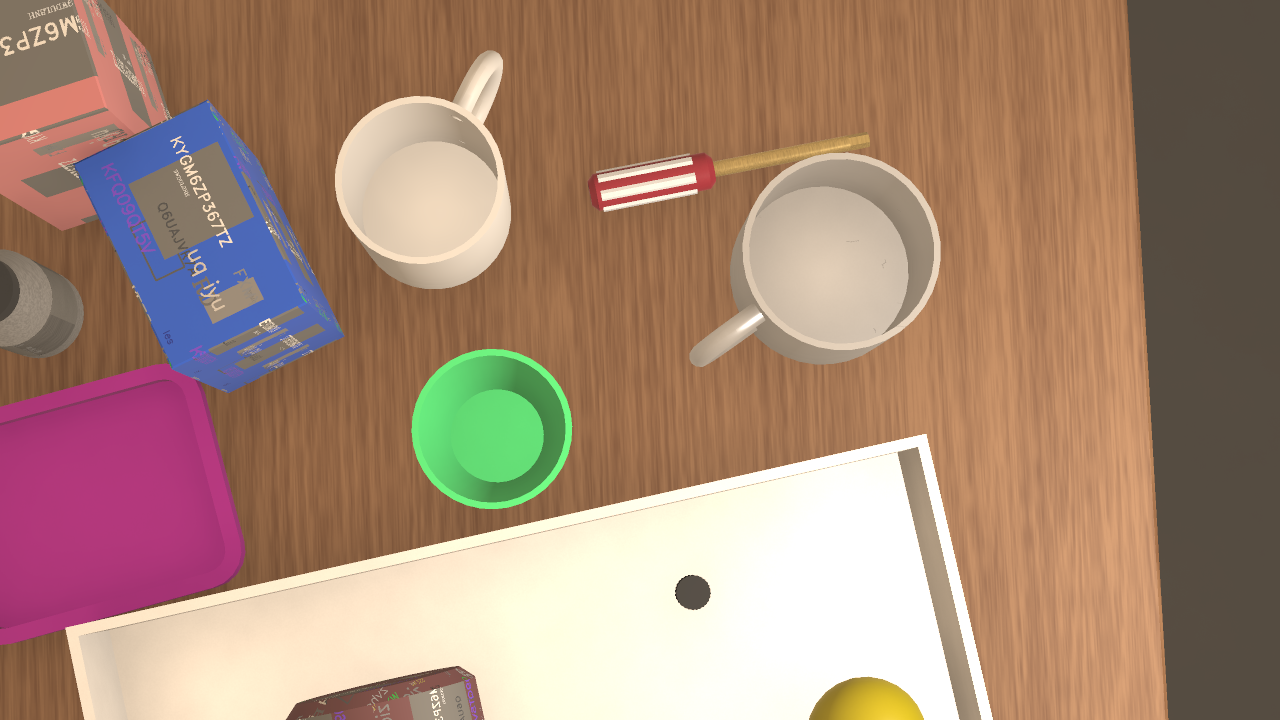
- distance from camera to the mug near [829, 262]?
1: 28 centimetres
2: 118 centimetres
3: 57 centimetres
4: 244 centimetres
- 2
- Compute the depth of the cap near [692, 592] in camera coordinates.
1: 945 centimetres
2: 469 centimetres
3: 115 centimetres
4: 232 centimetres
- 3
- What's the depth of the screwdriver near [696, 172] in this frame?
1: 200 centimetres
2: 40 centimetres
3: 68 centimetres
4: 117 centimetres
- 4
